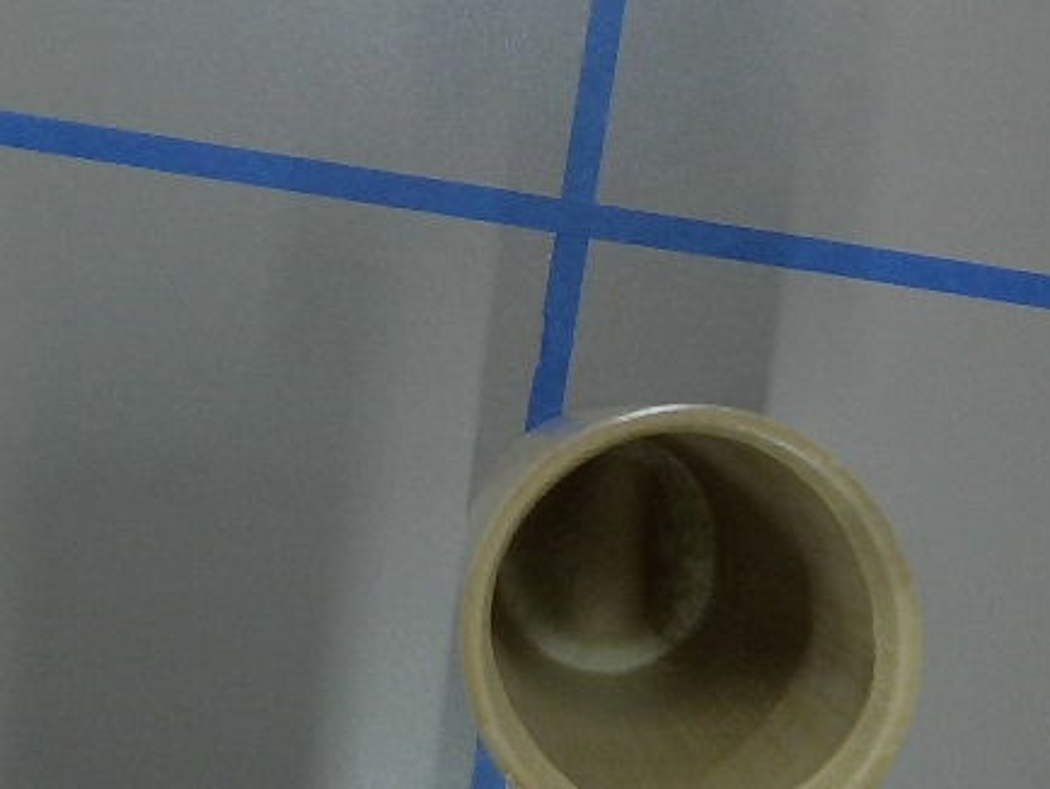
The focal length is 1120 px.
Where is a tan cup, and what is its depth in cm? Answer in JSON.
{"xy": [693, 630], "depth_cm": 31.2}
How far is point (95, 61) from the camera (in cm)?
32.4
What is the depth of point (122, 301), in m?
0.322
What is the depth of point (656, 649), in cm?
31.5
